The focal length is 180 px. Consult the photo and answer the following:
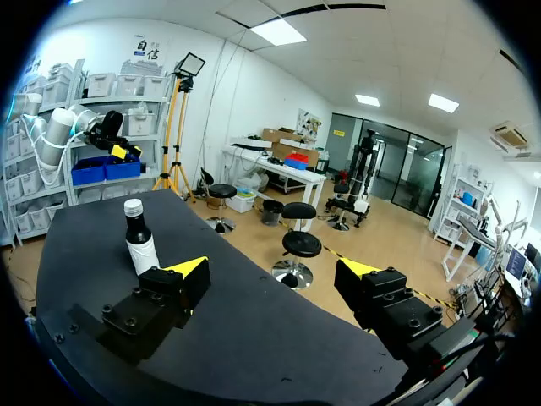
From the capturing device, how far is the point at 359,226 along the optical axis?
2803 millimetres

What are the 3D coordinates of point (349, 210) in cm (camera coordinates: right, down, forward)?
(124.5, 17.5, 276.9)

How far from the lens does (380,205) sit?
4168 mm

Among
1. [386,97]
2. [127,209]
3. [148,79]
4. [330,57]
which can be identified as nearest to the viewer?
[127,209]

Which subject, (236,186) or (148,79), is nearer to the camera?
(148,79)

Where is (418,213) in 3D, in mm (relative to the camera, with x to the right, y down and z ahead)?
(4313, 420, 4057)

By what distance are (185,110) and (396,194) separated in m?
5.510

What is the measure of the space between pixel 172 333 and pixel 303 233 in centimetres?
135.3

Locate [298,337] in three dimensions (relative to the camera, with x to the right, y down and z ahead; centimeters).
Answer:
(4.9, 27.6, 27.4)

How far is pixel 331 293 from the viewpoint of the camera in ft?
4.402

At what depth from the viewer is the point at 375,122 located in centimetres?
434.7

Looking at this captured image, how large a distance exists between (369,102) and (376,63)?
2.157 meters

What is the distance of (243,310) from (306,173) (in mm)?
1817

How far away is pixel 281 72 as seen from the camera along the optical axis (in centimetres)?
298.1

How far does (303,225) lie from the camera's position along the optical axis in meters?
2.268

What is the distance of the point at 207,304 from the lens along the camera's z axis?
0.314 m

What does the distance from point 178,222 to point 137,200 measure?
12.91 inches

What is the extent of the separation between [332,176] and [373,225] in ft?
9.110

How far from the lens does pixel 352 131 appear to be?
4.807m

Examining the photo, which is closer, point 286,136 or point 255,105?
point 255,105

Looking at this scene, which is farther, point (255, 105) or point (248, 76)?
point (255, 105)

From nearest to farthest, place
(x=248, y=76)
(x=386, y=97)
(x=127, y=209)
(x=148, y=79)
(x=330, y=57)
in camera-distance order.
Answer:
1. (x=127, y=209)
2. (x=148, y=79)
3. (x=330, y=57)
4. (x=248, y=76)
5. (x=386, y=97)

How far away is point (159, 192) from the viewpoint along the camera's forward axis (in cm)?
77.3
